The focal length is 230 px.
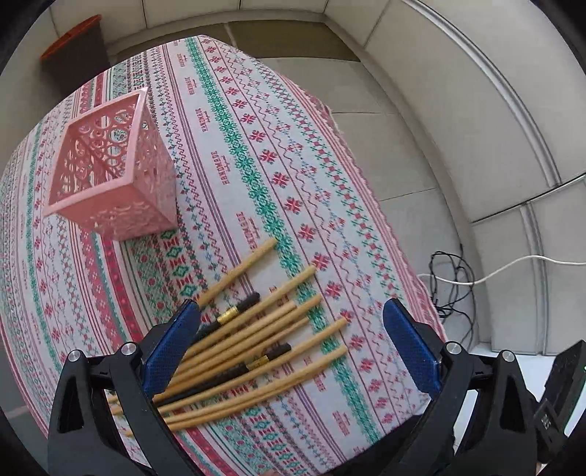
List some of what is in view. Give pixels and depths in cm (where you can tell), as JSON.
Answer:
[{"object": "patterned tablecloth", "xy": [293, 182], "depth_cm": 21.6}, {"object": "pink openwork square holder", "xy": [113, 164]}]

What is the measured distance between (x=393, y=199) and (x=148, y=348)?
0.607 meters

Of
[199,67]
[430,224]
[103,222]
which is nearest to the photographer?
[103,222]

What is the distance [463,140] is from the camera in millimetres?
435

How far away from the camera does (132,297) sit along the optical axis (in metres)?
0.162

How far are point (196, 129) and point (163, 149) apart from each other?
0.068m

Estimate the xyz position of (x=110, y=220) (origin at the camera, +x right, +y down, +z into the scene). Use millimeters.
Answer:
(-135, -14, 126)

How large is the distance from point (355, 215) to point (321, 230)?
0.132ft

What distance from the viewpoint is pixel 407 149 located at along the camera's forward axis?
0.620 metres

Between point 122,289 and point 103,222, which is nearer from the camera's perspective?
point 103,222

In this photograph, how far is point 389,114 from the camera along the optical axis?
2.112 feet

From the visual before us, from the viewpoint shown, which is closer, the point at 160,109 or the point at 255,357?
the point at 255,357

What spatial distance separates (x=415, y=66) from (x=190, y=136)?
2.268 ft

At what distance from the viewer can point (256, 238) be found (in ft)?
0.648

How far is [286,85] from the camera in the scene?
0.249m

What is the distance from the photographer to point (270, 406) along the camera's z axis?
0.542 feet

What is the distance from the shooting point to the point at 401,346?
0.285ft

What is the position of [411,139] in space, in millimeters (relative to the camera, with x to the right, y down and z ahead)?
(399, -337, 636)
